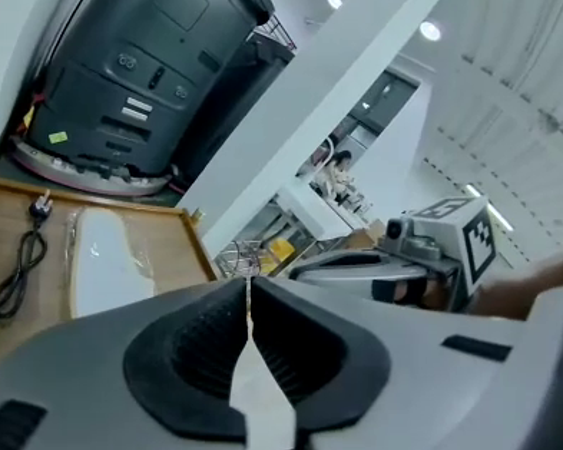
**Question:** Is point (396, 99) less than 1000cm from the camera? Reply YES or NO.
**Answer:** YES

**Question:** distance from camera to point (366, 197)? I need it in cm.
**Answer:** around 551.3cm

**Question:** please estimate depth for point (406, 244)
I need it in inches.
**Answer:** around 7.6in

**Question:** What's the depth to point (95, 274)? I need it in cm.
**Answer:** around 22.1cm

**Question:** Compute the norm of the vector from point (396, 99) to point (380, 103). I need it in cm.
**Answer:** around 47.9cm

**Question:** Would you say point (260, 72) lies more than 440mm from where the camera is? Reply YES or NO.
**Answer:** YES

